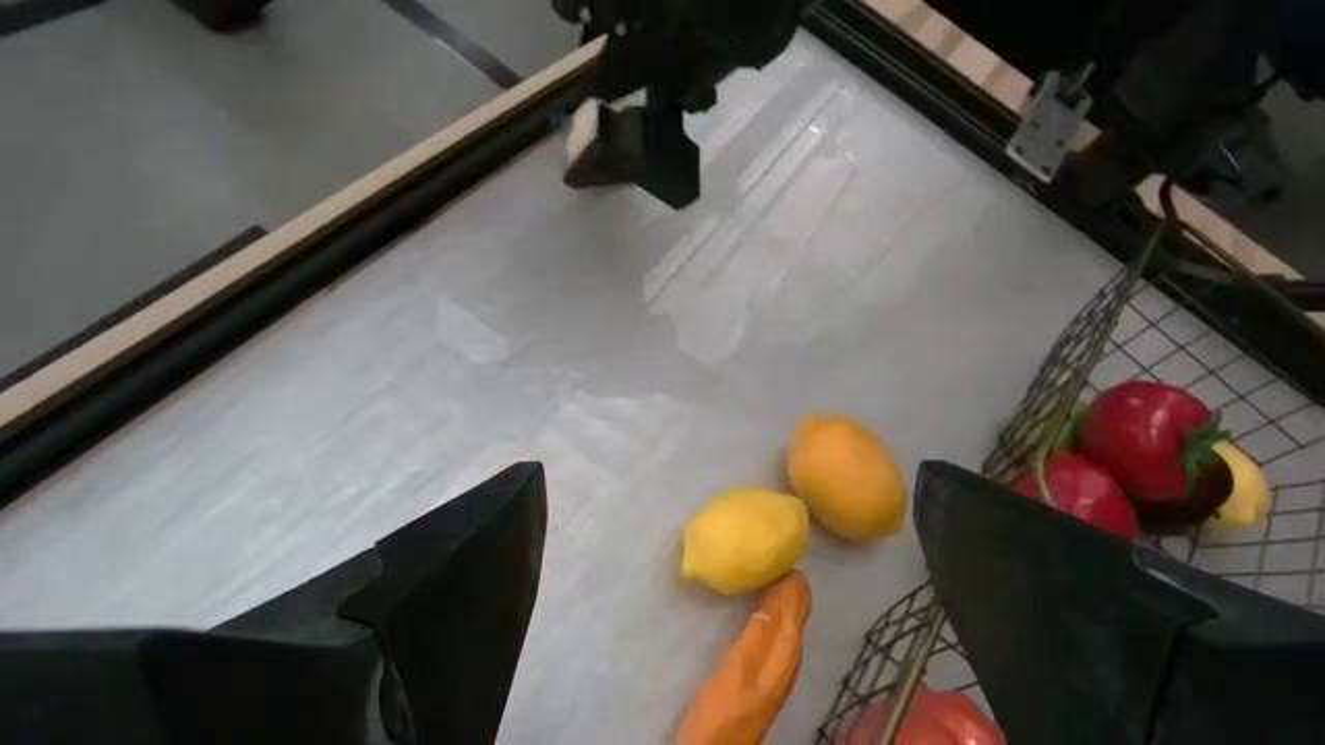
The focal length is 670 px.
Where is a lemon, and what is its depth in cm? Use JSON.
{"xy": [744, 541], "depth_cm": 33.5}
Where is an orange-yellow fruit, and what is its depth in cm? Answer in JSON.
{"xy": [847, 477], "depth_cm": 36.9}
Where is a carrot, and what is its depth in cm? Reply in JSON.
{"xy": [750, 661], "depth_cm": 31.8}
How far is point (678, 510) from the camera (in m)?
0.376
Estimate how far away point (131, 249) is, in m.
1.263
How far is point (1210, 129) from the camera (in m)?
0.522
